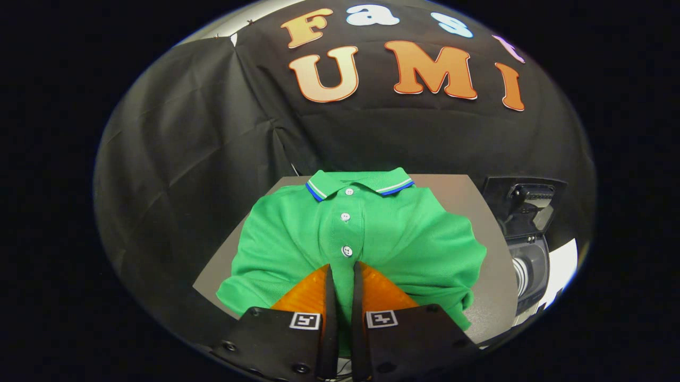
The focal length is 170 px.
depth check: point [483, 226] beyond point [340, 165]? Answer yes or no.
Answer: no
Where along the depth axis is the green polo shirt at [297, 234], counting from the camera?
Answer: about 0.177 m
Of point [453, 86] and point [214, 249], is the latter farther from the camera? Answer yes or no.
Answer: yes
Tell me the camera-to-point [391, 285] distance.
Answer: about 0.103 m
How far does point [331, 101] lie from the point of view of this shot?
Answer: about 0.681 m
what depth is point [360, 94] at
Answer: about 0.626 m
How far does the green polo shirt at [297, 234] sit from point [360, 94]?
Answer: about 0.731 m
